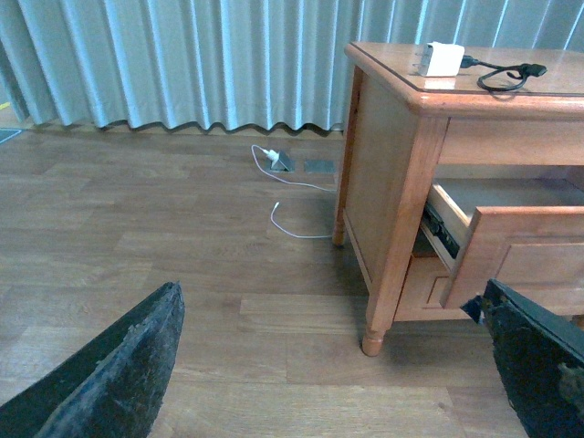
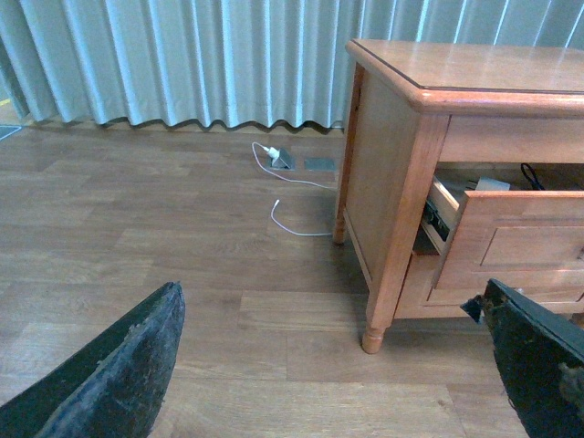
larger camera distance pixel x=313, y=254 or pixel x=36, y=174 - pixel x=36, y=174
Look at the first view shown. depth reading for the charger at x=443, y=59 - 0.449 m
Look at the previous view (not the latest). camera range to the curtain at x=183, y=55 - 1.531 m
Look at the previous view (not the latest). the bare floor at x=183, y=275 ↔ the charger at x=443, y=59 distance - 0.720 m
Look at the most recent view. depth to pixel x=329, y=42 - 1.502 m
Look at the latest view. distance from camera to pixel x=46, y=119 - 1.701 m
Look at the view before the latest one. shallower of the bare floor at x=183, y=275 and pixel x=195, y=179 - the bare floor at x=183, y=275
